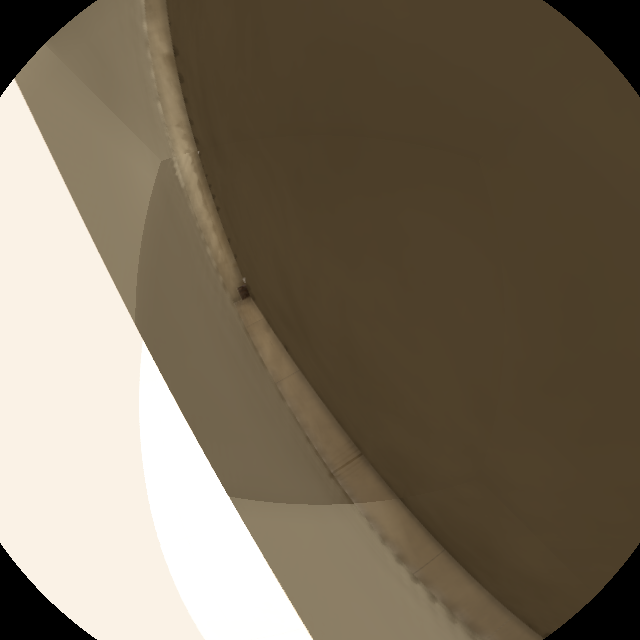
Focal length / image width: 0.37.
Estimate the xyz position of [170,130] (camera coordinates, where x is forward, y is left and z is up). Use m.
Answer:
(0.977, 1.000, 1.268)

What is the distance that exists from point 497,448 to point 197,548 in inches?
50.13

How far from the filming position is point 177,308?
0.097ft

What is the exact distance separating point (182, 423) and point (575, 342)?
1581mm

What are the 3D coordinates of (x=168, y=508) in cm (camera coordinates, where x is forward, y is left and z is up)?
(75.6, 78.7, -97.9)

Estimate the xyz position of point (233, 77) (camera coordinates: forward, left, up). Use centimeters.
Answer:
(26.8, 17.5, 49.1)

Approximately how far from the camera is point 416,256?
0.191 m

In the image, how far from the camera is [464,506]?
0.285 m

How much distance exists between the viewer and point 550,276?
0.293 feet

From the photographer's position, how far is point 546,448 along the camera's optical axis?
0.116 metres

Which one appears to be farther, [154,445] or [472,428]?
[154,445]

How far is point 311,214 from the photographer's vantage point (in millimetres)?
322

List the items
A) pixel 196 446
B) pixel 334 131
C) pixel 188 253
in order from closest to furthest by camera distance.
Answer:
pixel 188 253 < pixel 334 131 < pixel 196 446

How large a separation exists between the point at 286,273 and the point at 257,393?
0.542m

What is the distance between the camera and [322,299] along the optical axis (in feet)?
1.490

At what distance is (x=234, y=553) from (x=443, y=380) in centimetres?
114.3

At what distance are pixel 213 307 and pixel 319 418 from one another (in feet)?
3.706

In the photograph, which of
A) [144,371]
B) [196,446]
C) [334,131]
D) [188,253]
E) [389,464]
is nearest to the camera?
[188,253]

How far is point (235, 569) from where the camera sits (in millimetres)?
548

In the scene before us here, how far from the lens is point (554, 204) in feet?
0.224

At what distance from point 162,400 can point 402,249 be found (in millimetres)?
1709

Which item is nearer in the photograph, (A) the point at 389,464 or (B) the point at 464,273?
(B) the point at 464,273

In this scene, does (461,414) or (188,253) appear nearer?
(188,253)
